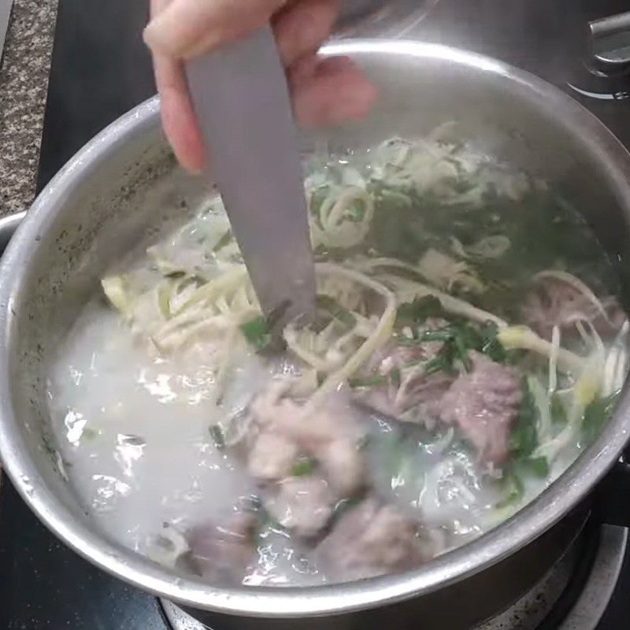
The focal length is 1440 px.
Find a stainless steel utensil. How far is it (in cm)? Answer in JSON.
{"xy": [257, 168], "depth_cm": 57.3}
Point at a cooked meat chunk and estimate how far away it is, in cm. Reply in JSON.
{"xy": [306, 439], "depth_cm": 61.6}
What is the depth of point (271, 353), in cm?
65.4
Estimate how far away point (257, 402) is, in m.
0.63
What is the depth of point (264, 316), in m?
0.65
